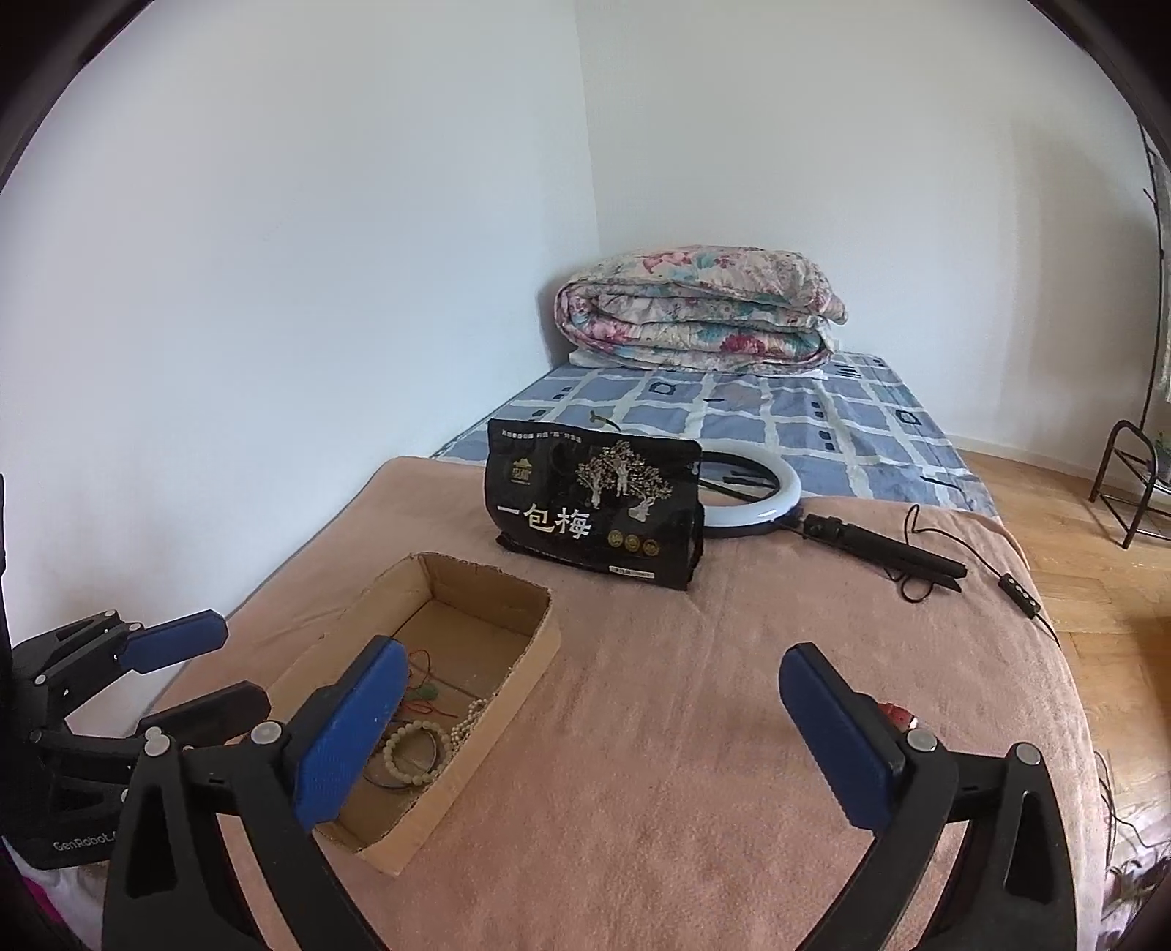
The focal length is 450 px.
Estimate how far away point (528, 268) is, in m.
1.038
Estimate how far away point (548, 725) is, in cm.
32.4
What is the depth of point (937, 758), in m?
0.054
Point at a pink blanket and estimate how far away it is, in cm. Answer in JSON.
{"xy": [652, 800], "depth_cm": 26.2}
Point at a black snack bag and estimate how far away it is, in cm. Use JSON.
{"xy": [612, 503], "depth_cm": 44.3}
